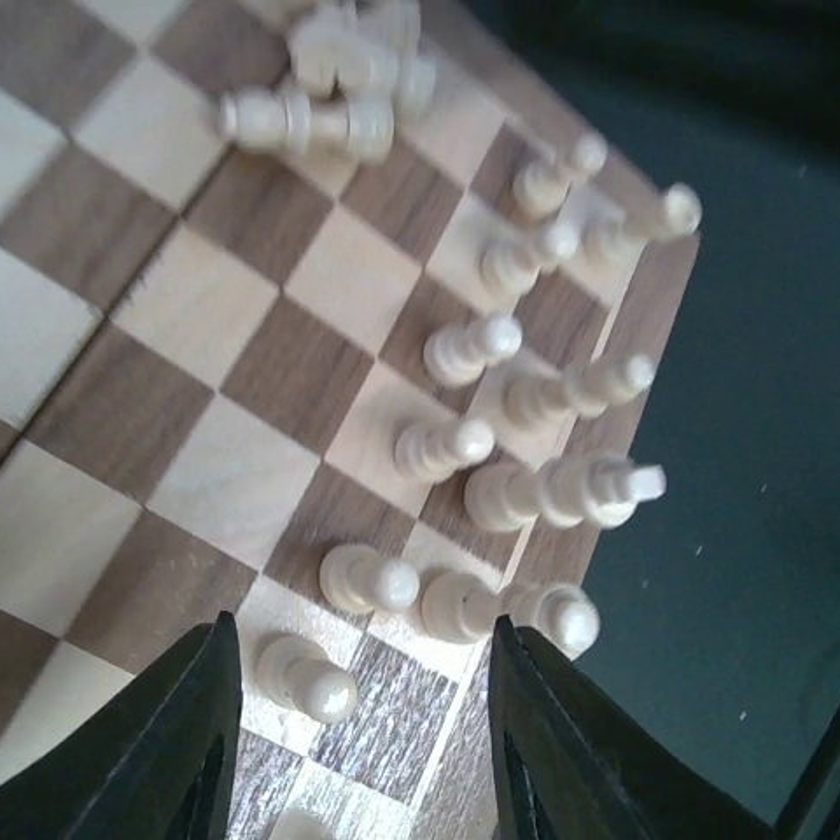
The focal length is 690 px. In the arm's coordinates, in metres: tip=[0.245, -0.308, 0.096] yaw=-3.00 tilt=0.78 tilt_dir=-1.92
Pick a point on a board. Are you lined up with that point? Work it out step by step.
Board: pixel (118, 380)
Spot straight below the gripper: (246, 630)
Error right in the image ≈ -0.032 m
Error up in the image ≈ 0.053 m
Image right, in the arm's axes = (cos(yaw), sin(yaw)) = (cos(-3.00), sin(-3.00)) = (-0.990, -0.141)
Image up, in the arm's axes = (-sin(yaw), cos(yaw)) = (0.141, -0.990)
Move = error right × image right + error up × image up = -0.032 × (-0.990, -0.141) + 0.053 × (0.141, -0.990) = (0.039, -0.048) m
Target = tip + move = (0.245, -0.308) + (0.039, -0.048) = (0.284, -0.356) m
Length of the move = √(0.039² + (-0.048)²) = 0.062 m
Lined up (within 0.02 m)? 0.062 ≥ 0.02, so no
